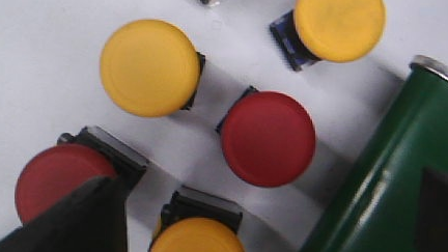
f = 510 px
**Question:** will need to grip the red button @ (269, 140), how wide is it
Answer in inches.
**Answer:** 1.5 in

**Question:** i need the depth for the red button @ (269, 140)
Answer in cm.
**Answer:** 20.2 cm

